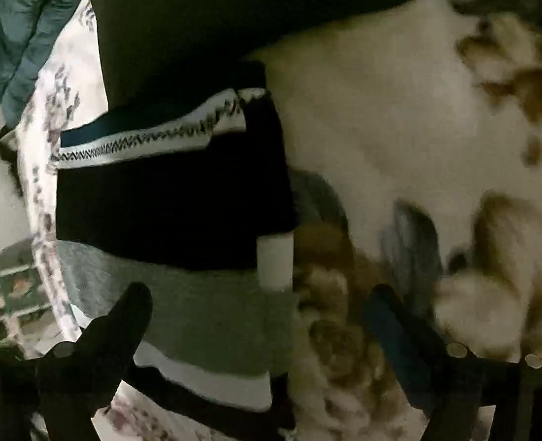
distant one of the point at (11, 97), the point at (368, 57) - The point at (11, 97).
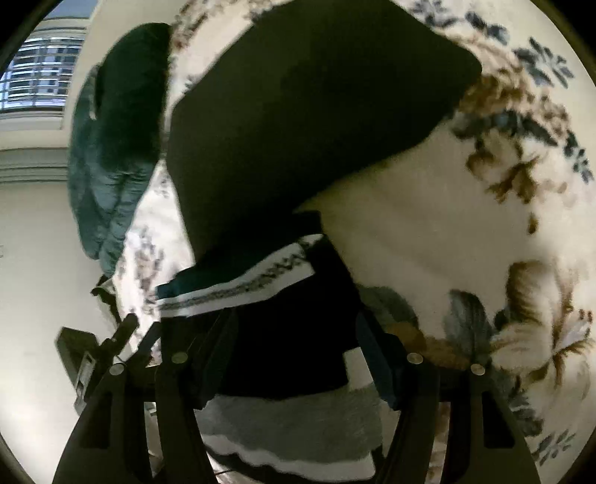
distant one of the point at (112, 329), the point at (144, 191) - The point at (112, 329).
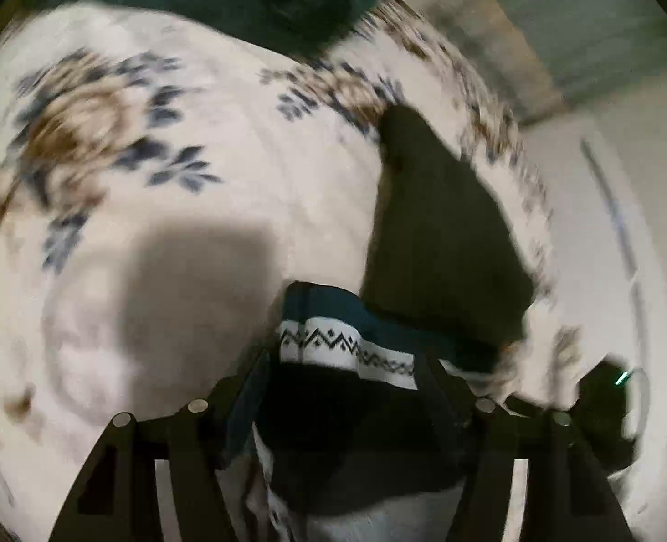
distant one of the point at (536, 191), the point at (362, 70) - The point at (536, 191).
